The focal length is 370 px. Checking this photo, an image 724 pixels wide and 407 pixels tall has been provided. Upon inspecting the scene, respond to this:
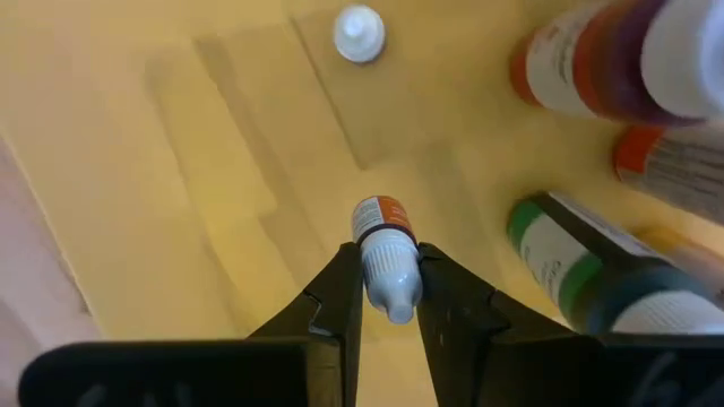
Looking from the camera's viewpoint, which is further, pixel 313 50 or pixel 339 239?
pixel 339 239

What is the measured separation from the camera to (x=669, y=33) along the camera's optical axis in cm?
7.1

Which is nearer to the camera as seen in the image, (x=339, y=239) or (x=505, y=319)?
(x=505, y=319)

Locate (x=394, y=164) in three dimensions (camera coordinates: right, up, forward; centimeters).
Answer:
(1.6, 1.7, 17.3)

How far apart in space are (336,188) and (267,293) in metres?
0.072

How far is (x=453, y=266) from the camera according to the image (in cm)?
9.0

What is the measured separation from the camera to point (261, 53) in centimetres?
16.3

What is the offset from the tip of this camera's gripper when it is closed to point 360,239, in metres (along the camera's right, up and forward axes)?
(-0.010, 0.007, -0.003)

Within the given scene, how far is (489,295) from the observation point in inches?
2.90

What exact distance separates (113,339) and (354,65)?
210 millimetres

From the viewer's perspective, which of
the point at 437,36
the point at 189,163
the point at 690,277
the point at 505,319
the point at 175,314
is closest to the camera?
the point at 505,319

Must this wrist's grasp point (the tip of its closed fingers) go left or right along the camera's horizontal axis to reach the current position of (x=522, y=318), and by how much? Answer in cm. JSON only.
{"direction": "right", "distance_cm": 1.8}

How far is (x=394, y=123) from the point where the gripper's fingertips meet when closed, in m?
0.079

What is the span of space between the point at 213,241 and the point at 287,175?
5.5 centimetres

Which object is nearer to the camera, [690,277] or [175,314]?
[690,277]

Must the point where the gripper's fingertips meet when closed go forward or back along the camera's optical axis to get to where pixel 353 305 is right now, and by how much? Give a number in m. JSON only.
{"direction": "back", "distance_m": 0.038}

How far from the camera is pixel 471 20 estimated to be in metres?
0.153

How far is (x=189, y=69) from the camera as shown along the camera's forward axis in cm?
16.7

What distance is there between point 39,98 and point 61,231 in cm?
6.9

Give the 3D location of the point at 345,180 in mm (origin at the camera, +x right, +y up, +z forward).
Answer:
(-7, 10, 177)

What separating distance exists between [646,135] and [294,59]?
15.2 cm

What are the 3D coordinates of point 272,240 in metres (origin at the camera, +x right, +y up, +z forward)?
(-0.045, -0.021, 0.190)

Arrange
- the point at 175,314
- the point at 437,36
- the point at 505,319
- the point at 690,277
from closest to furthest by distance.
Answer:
the point at 505,319, the point at 690,277, the point at 437,36, the point at 175,314

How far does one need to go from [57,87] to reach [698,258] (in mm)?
294

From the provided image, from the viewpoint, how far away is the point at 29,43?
169 millimetres

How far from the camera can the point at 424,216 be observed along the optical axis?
0.180 meters

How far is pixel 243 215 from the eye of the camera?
0.187 m
